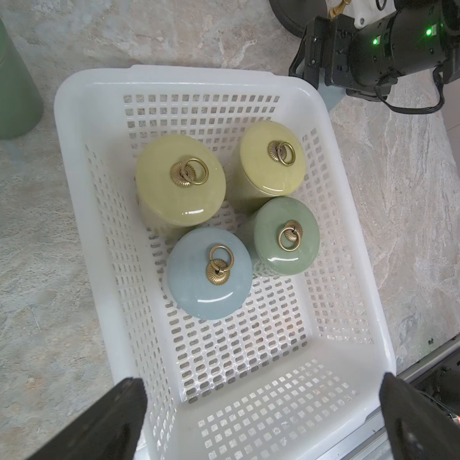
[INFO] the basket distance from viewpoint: 12.0 inches
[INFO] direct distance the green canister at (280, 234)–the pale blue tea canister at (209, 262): 3.1 inches
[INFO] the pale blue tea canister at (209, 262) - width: 3.0 inches
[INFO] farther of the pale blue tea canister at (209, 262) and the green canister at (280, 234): the green canister
